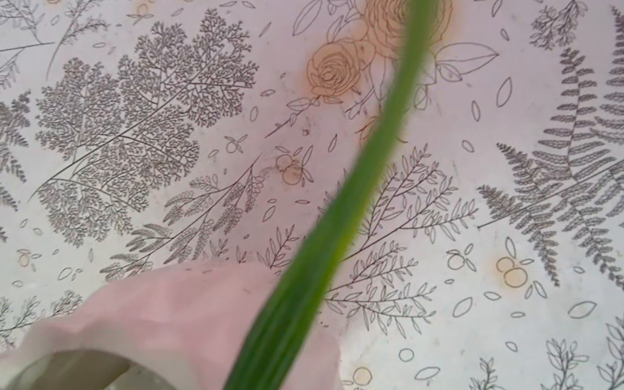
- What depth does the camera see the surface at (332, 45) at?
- 0.231 meters.
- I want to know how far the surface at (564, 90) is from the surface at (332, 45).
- 0.104 meters.
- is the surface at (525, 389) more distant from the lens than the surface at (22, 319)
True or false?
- False.
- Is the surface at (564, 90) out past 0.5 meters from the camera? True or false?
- False.
